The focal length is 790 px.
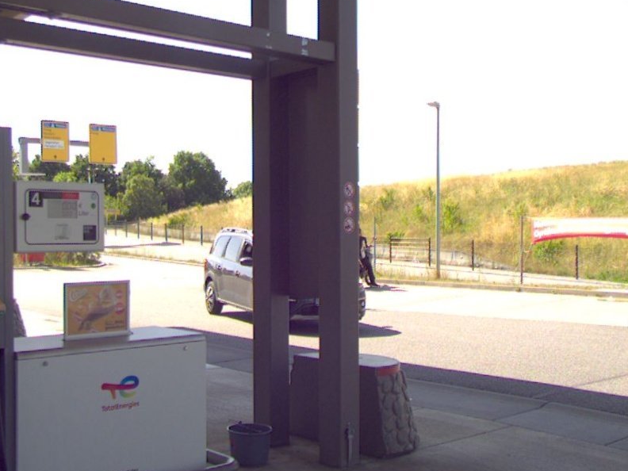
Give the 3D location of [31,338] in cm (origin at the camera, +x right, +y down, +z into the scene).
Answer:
(-156, 55, 422)

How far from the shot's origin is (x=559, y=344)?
11128 mm

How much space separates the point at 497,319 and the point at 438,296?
4.74m

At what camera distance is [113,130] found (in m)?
60.6

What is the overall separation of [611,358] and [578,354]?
1.30 feet

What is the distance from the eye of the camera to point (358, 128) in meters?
5.30

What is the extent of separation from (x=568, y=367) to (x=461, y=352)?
1.48 m

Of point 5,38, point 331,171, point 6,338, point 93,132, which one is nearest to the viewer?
point 6,338

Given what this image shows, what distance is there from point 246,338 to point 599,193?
4309 centimetres

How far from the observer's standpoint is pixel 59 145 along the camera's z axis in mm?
57582

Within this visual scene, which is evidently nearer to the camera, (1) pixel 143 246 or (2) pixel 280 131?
(2) pixel 280 131

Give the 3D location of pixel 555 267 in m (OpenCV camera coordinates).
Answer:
(11.28, 1.47, 38.43)

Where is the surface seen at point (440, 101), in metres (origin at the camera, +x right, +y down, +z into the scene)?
(3.60, -3.74, 23.29)

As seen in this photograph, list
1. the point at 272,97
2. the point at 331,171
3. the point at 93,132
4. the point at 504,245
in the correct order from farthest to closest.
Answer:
the point at 93,132 → the point at 504,245 → the point at 272,97 → the point at 331,171

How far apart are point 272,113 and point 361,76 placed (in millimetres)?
746

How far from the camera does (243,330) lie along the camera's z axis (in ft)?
41.4

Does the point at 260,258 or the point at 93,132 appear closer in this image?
the point at 260,258

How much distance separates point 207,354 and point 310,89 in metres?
5.32

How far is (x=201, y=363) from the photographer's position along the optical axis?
9460 mm

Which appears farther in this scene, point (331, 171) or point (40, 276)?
point (40, 276)

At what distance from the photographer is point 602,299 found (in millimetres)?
17970

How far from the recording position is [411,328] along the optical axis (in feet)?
42.5

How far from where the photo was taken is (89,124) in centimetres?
5926
